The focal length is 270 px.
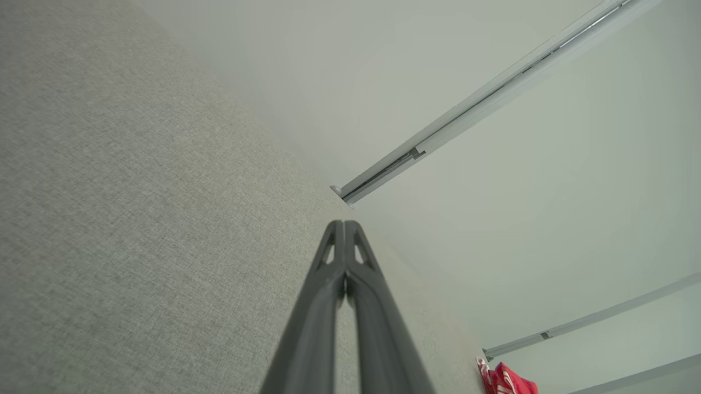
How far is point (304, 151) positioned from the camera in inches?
30.23

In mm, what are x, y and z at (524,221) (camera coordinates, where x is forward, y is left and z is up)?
(835, -551, -49)

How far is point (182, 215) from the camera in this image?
20.5 cm

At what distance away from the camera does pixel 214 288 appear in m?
0.193

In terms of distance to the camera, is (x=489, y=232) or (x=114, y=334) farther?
(x=489, y=232)

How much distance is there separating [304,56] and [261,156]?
0.419 m

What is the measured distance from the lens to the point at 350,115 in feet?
2.319

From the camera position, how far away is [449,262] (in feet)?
3.099

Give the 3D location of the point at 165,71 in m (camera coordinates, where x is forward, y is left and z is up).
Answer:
(0.290, 0.205, 0.149)

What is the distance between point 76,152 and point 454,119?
0.721 m

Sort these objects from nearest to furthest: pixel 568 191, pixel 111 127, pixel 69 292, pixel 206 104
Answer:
pixel 69 292, pixel 111 127, pixel 206 104, pixel 568 191

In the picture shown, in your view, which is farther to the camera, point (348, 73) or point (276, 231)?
point (348, 73)

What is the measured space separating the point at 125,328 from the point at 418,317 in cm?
39.2

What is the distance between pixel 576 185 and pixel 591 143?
0.129 m

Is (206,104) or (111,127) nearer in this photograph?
(111,127)

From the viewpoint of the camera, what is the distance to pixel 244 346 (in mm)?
188

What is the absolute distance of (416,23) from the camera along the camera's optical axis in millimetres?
590

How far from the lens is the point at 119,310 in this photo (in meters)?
0.144

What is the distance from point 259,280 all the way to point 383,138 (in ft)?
1.942

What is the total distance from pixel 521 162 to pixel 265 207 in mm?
733

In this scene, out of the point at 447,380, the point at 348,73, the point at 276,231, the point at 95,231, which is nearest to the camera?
the point at 95,231

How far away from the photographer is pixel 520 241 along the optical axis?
875 millimetres

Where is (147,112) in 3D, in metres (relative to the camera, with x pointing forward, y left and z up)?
(0.234, 0.181, 0.084)
